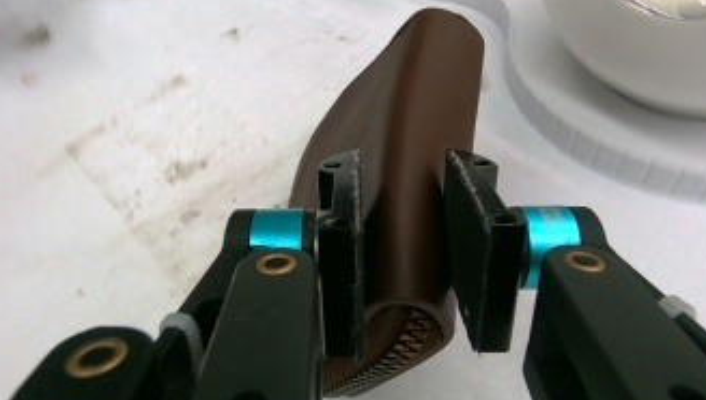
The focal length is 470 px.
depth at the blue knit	can't see any blue knit
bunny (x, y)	bunny not found
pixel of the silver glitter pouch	can't see any silver glitter pouch
